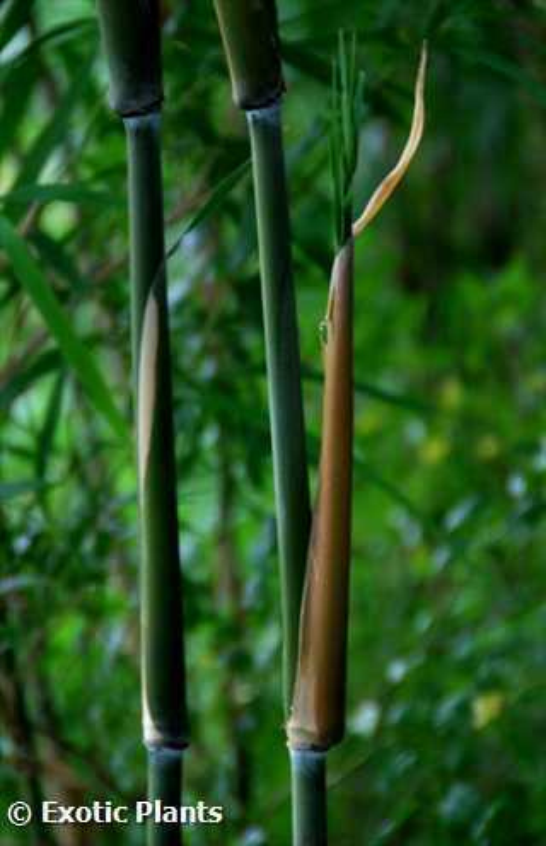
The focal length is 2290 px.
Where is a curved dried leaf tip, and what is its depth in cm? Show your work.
Pixel: (405, 156)
Opposite edges: (355, 236), (425, 41)
Size in pixels = sqrt((425 - 355)^2 + (236 - 41)^2) = 207 px
Physical size: about 9.6 cm
Depth = focal length * physical size / size in pixels = 2290 * 9.6 / 207 = 106.2 cm
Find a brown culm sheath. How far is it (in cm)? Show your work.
Pixel: (328, 541)
Opposite edges: (318, 746), (348, 244)
Size in pixels = sqrt((348 - 318)^2 + (746 - 244)^2) = 503 px
Physical size: about 22.9 cm
Depth = focal length * physical size / size in pixels = 2290 * 22.9 / 503 = 104.3 cm
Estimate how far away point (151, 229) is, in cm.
106.9
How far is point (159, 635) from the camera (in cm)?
108.4
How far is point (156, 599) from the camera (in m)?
1.08
